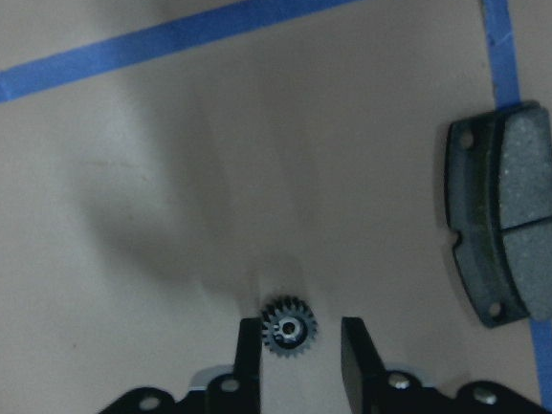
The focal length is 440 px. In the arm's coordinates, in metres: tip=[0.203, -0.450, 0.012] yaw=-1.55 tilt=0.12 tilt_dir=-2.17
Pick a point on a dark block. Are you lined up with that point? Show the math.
Dark block: at (508, 212)
Going straight down, the gripper lands at: (296, 329)
Gap right in the picture: about 0.082 m
Gap up in the picture: about 0.043 m
Picture right, in the arm's axes = (cos(yaw), sin(yaw)) = (cos(-1.55), sin(-1.55)) = (0.021, -1.000)
Picture up, in the arm's axes = (-sin(yaw), cos(yaw)) = (1.000, 0.021)
Move = gap right * picture right + gap up * picture up = 0.082 * (0.021, -1.000) + 0.043 * (1.000, 0.021) = (0.045, -0.081) m
Goal = tip + move = (0.203, -0.450) + (0.045, -0.081) = (0.248, -0.531) m
Distance to move = sqrt(0.045^2 + (-0.081)^2) = 0.093 m
Lined up (within 0.02 m)? 0.093 >= 0.02, so no
